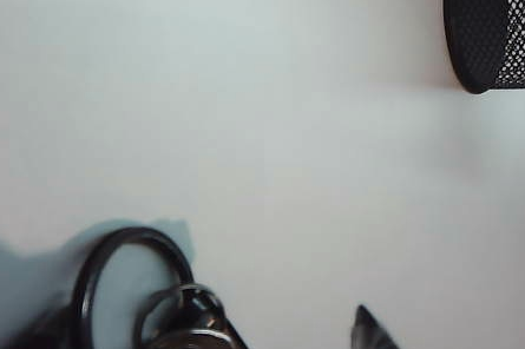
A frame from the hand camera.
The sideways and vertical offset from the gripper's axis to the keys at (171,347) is 1 cm to the left and 2 cm down.
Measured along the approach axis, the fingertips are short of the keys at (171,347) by 1 cm.
